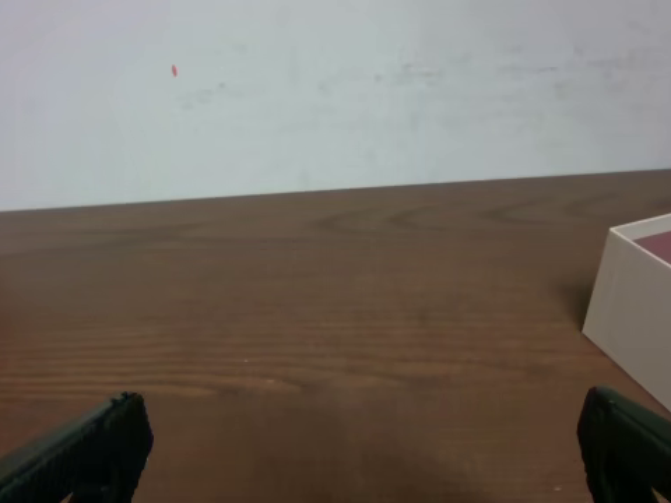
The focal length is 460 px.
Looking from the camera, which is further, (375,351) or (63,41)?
(63,41)

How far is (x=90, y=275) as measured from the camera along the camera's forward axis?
1.587 feet

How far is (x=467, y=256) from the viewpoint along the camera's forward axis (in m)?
0.45

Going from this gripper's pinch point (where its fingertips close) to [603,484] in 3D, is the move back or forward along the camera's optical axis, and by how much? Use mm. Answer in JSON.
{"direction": "back", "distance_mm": 20}

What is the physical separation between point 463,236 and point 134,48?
0.44 metres

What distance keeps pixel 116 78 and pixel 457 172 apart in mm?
443

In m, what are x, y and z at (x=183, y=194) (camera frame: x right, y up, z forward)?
(-0.209, 0.078, 0.635)

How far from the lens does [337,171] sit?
60.7cm

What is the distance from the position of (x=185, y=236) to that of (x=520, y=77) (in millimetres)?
441

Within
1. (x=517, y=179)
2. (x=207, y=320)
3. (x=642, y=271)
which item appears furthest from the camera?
(x=517, y=179)

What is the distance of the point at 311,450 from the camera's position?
0.923ft

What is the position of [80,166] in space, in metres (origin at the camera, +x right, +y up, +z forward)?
(-0.343, 0.114, 0.621)

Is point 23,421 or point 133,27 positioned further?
point 133,27

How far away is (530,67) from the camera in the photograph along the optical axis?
52.7cm

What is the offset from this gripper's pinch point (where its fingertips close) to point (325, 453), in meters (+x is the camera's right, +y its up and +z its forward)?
(-0.009, -0.090, 0.183)

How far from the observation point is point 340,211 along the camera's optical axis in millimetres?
560

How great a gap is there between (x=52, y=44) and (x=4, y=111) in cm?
11.7

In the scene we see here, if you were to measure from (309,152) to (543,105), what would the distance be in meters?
0.30

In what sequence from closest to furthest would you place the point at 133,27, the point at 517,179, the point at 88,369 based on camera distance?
the point at 88,369 < the point at 133,27 < the point at 517,179

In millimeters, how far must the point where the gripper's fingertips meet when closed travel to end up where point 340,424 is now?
215

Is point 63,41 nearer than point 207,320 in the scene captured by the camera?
No

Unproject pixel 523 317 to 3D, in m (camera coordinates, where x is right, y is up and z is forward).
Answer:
(0.155, -0.055, 0.367)

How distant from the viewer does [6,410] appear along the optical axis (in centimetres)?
33.3

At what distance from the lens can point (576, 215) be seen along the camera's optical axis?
50.2 centimetres

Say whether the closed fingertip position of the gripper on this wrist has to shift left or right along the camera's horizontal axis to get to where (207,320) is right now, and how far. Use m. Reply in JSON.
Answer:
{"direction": "left", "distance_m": 0.114}

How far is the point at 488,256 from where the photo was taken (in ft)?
1.47

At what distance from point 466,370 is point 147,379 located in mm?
237
